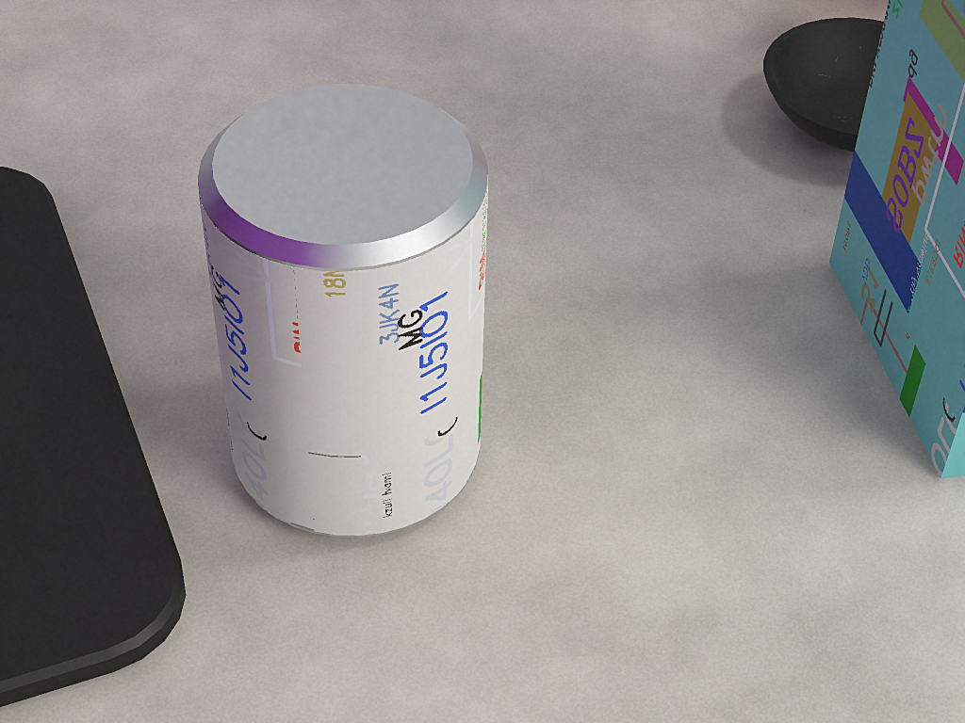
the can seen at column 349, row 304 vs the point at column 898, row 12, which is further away The point at column 898, row 12.
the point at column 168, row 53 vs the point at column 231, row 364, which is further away The point at column 168, row 53.
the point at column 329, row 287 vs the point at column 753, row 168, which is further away The point at column 753, row 168.
